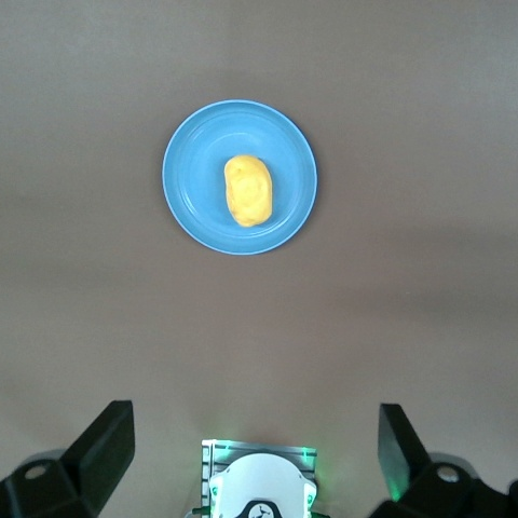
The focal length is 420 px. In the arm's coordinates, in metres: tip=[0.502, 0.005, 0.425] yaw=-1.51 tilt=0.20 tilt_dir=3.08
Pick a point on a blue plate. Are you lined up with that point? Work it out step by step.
Blue plate: at (228, 128)
Spot straight below the gripper: (283, 208)
Error right in the picture: about -0.071 m
Error up in the picture: about 0.102 m
Picture right, in the arm's axes = (cos(yaw), sin(yaw)) = (cos(-1.51), sin(-1.51)) = (0.061, -0.998)
Picture up, in the arm's axes = (-sin(yaw), cos(yaw)) = (0.998, 0.061)
Move = error right * picture right + error up * picture up = -0.071 * (0.061, -0.998) + 0.102 * (0.998, 0.061) = (0.097, 0.077) m
Goal = tip + move = (0.502, 0.005) + (0.097, 0.077) = (0.599, 0.082) m
Length of the move = sqrt(0.097^2 + 0.077^2) = 0.124 m
Lined up (within 0.02 m)? 0.124 >= 0.02, so no
